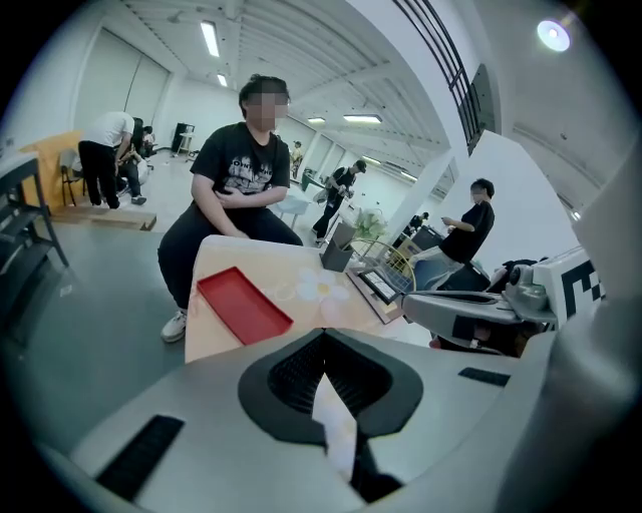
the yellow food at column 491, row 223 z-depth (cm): not visible
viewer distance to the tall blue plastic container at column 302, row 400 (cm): no tall blue plastic container in view
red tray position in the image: column 242, row 305
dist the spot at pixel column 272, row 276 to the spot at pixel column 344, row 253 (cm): 25.9
